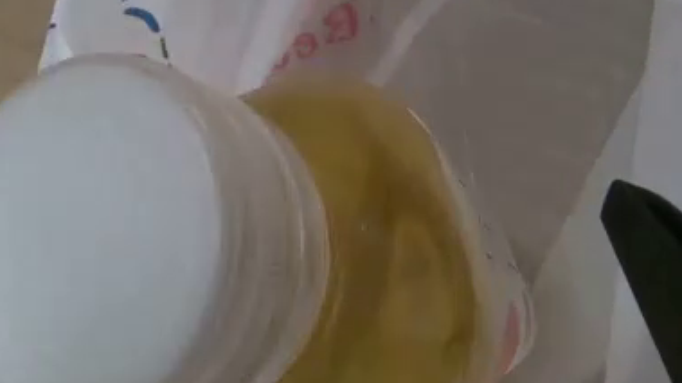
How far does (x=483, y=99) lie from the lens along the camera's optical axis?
20.0 cm

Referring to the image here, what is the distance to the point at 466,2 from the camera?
205 mm

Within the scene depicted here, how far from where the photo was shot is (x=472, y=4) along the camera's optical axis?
0.669 ft

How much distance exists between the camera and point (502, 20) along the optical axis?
0.198 metres

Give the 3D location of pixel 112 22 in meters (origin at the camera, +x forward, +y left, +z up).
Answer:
(0.144, 0.055, 0.041)

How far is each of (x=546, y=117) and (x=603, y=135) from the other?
0.062 ft

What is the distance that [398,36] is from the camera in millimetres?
215

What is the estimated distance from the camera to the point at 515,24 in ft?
0.642

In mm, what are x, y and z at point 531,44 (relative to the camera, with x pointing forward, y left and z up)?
(193, -61, 47)

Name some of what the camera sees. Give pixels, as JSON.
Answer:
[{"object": "bottle", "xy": [288, 274]}]

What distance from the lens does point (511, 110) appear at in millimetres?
194

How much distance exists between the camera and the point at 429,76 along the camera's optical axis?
0.687ft
